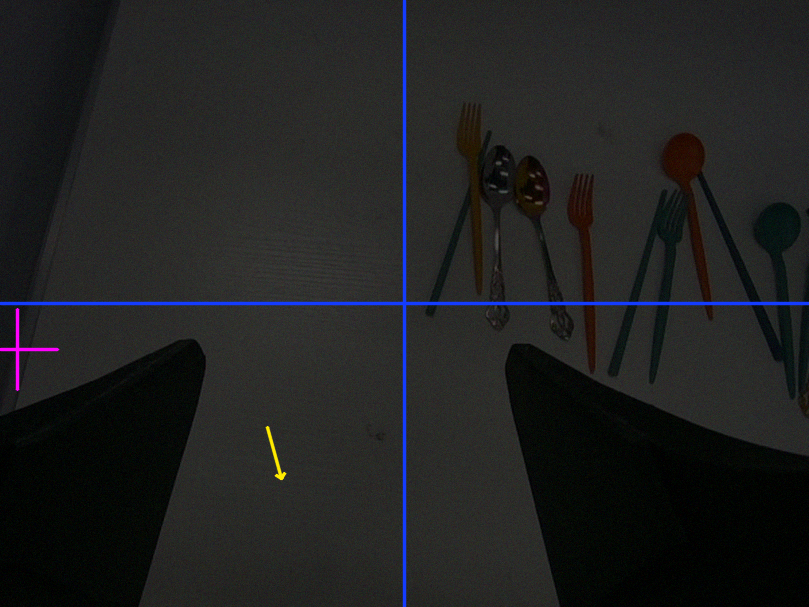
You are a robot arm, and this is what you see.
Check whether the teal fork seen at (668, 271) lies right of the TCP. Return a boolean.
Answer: true
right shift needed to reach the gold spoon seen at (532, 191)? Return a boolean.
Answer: true
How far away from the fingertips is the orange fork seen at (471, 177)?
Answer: The orange fork seen at (471, 177) lies roughly 35.7 cm from the fingertips.
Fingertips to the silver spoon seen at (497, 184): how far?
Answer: From the end effector fingertips to the silver spoon seen at (497, 184) it is 34.8 cm.
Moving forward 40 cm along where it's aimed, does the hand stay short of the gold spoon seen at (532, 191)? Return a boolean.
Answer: false
